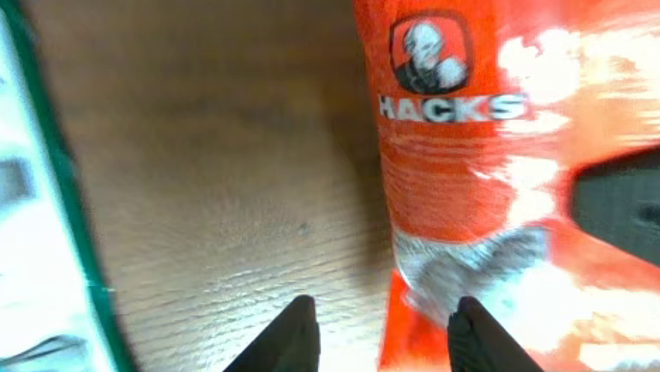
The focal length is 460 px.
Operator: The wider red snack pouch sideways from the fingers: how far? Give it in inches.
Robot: 1.0 inches right
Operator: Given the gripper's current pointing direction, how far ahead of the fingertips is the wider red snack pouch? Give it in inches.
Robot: 1.0 inches
